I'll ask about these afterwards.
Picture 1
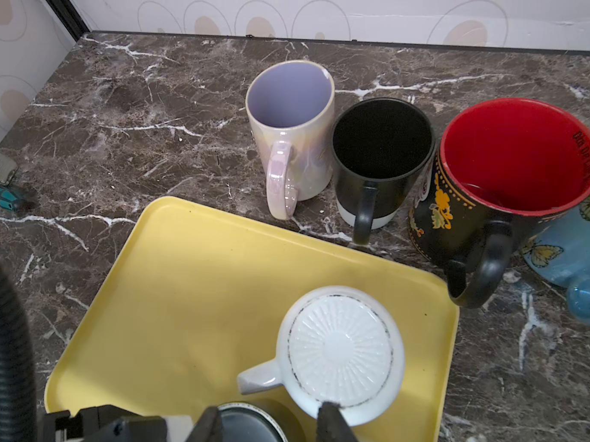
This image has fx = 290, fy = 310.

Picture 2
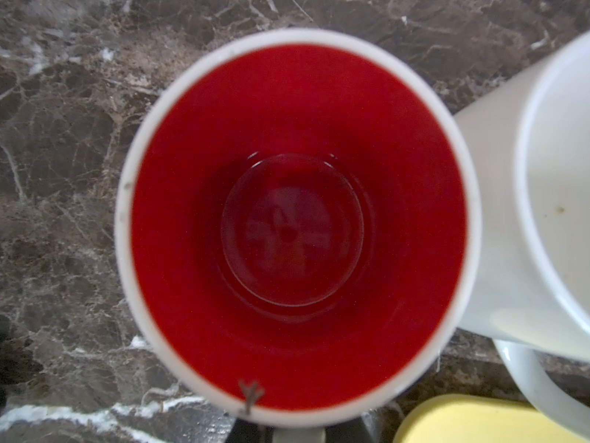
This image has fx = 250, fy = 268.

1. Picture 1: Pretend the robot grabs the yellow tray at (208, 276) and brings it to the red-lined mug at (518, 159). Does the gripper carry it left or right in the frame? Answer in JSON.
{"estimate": "right"}
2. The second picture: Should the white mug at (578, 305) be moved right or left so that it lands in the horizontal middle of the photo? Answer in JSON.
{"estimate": "left"}
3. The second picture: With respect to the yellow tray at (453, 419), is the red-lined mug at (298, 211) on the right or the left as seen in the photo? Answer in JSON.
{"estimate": "left"}
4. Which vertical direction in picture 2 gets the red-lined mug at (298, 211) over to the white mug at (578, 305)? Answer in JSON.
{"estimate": "down"}
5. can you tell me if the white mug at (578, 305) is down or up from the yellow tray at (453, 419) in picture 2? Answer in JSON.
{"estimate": "up"}
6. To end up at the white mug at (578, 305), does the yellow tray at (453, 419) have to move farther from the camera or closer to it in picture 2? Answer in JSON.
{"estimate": "closer"}
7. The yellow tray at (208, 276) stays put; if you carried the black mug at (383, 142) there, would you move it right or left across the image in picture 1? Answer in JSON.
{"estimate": "left"}
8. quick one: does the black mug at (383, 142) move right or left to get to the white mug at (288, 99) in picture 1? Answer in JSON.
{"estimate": "left"}
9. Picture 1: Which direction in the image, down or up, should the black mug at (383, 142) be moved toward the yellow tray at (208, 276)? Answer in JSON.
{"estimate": "down"}
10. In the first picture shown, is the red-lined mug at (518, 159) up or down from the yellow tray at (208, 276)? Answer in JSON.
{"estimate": "up"}
